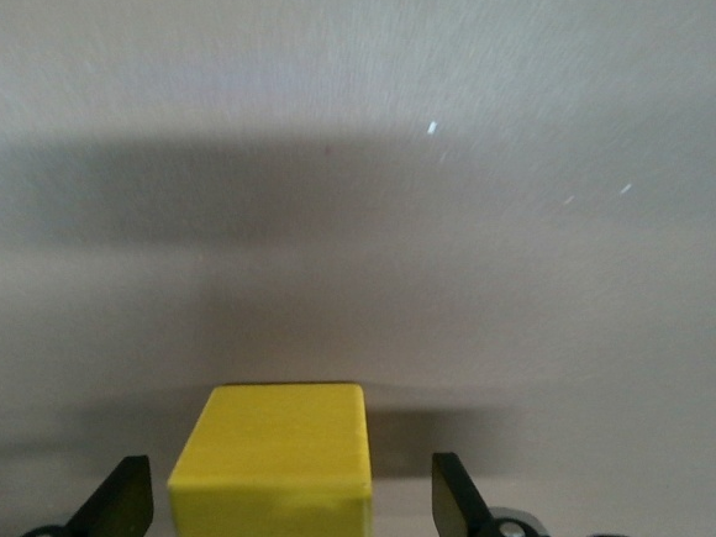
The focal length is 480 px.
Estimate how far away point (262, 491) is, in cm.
11.7
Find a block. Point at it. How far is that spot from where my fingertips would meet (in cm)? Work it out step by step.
Where the fingertips would meet: at (292, 466), depth: about 16.4 cm
Block: at (269, 487), depth: about 11.7 cm
Ahead = object depth - fingertip depth = 11.7 - 16.4 = -4.7 cm
Right of the fingertips: about -0.2 cm
Down from the fingertips: about -1.2 cm
Straight-line distance = sqrt(ahead^2 + right^2 + down^2) = sqrt((-4.7)^2 + (-0.2)^2 + (-1.2)^2) = 4.9 cm
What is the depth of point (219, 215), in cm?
14.1
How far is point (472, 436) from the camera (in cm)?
16.2
